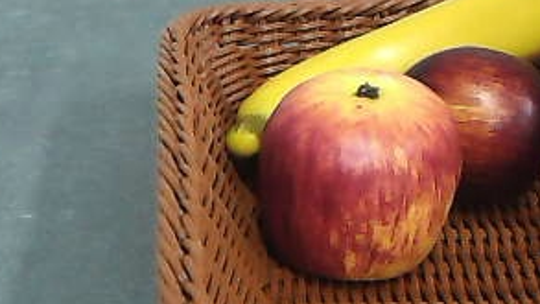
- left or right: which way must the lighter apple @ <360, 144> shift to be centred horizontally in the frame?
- left
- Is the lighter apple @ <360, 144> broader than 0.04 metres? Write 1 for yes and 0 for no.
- 1
